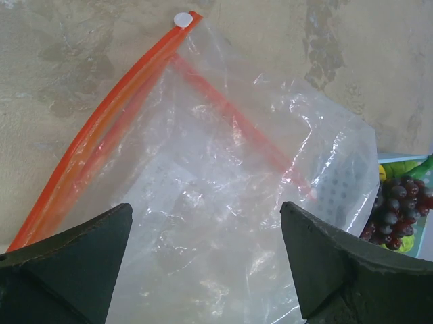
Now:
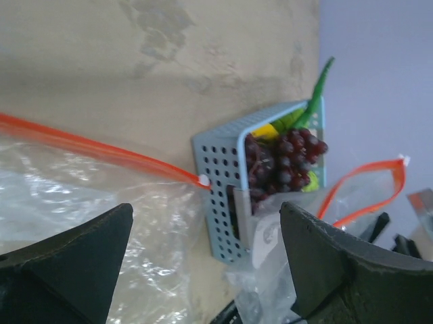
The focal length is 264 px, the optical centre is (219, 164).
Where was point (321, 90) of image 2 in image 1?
out of view
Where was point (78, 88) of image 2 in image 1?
[261, 92]
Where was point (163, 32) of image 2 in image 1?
[322, 66]
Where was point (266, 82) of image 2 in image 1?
[384, 129]
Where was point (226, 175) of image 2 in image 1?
[343, 196]
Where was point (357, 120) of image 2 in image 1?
out of view
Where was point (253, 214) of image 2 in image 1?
hidden
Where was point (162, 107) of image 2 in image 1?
[304, 124]
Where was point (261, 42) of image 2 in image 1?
[390, 93]
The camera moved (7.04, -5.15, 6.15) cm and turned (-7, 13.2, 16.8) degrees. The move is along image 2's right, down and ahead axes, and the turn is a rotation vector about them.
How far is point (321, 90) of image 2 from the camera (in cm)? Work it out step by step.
Match in image 1: out of view, so can't triangulate
Estimated depth ≈ 42.2 cm
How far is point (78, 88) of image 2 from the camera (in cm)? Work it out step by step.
Match in image 1: (261, 92)
Lens distortion: small
With the camera's turn undone = (261, 92) rotated by (7, -13.2, -16.8) degrees = (173, 56)
Disparity in x = 173 − 78 = 95 px
Pixels from centre = 173 − 219 = -46 px
Depth = (focal length × move right − pixels from centre × move ahead) ÷ disparity = (264 × 7.04 − (-46) × 6.15) ÷ 95 = (1858.56 − (-282.9)) ÷ 95 = 2141.46 ÷ 95 = 22.5 cm
